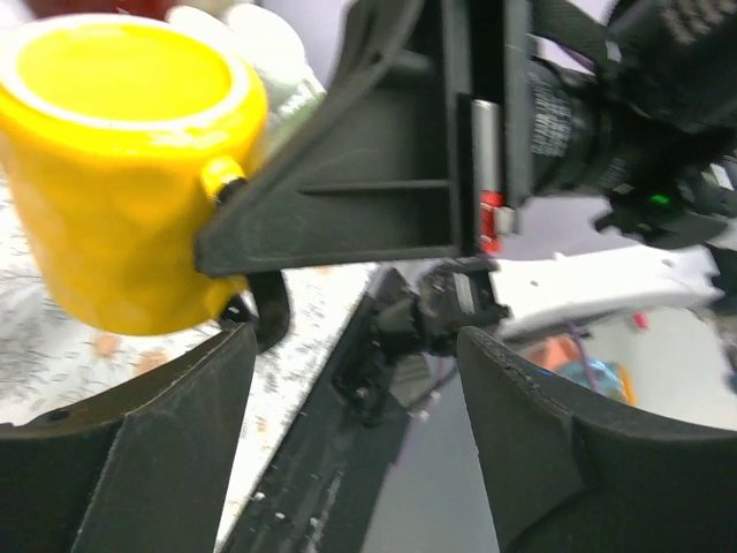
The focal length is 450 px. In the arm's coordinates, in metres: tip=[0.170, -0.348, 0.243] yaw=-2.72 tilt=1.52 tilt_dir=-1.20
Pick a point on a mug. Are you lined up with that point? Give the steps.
Mug: at (131, 118)
Spot straight below the gripper: (90, 451)
Gap right in the image ≈ -0.084 m (as if seen from straight overhead; perspective puts the point's pixel right of the landing spot)
Gap up in the image ≈ 0.039 m
Image right, in the arm's axes = (cos(yaw), sin(yaw)) = (cos(-2.72), sin(-2.72)) = (-0.912, -0.409)
Image up, in the arm's axes = (-sin(yaw), cos(yaw)) = (0.409, -0.912)
Move = gap right · image right + gap up · image up = -0.084 · (-0.912, -0.409) + 0.039 · (0.409, -0.912) = (0.093, -0.001) m
Target = tip + move = (0.170, -0.348) + (0.093, -0.001) = (0.263, -0.349) m
Distance to move = √(0.093² + (-0.001)²) = 0.093 m
Lined up (within 0.02 m)? 0.093 ≥ 0.02, so no
